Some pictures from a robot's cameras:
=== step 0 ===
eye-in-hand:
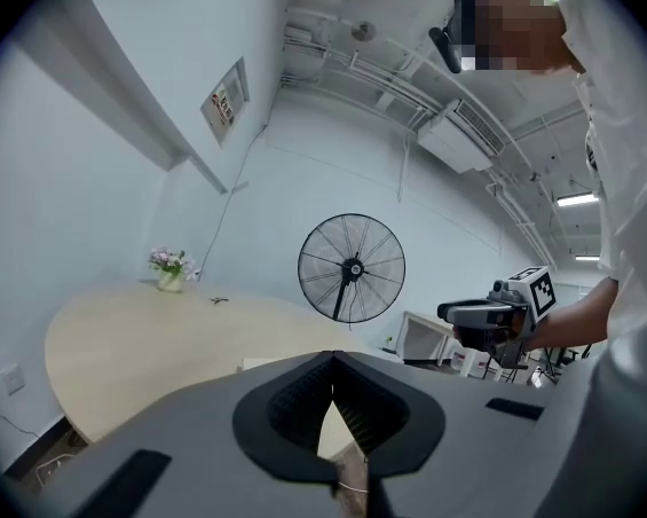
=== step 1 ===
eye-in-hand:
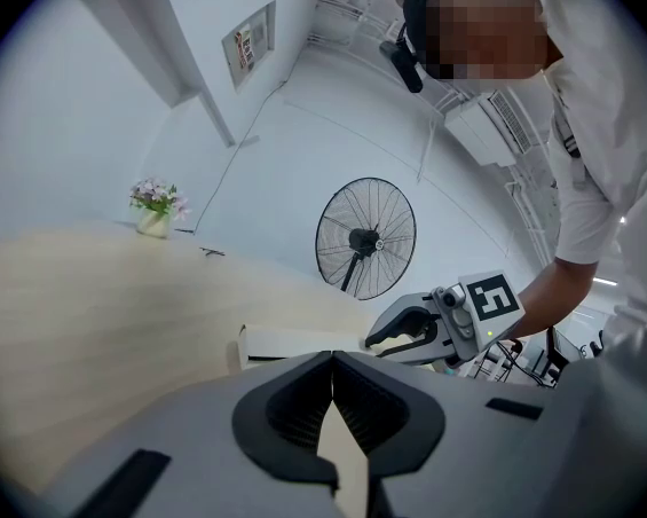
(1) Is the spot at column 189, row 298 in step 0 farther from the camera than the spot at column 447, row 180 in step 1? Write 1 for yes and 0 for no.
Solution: 0
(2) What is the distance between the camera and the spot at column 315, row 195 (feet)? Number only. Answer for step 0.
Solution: 6.3
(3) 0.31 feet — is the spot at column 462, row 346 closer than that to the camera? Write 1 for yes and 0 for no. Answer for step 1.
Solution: 0
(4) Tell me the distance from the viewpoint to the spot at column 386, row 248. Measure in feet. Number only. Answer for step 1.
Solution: 3.7
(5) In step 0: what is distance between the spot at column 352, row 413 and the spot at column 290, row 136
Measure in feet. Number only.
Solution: 7.9
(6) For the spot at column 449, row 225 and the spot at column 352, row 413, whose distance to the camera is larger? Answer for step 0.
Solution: spot at column 449, row 225
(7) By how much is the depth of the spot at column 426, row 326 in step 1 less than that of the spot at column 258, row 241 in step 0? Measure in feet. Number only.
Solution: 5.2
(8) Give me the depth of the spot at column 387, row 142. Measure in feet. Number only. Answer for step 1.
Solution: 5.7
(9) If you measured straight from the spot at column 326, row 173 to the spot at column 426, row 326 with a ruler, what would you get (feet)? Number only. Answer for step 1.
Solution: 5.7
